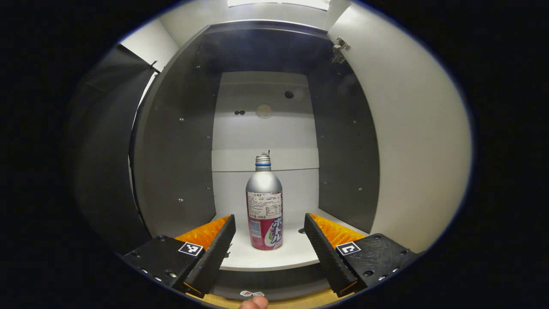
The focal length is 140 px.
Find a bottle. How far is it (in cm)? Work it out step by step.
Position in the image: (263, 187)
Edge pixels: (246, 201), (282, 199)
Span in pixels = sqrt((282 - 246)**2 + (201 - 199)**2) = 36 px
True span ~ 5.4 cm
Depth = focal length * true span / span in pixels = 140 * 5.4 / 36 = 21.0 cm
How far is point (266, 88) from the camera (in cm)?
44.4
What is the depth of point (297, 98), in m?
0.452
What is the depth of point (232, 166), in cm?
38.8
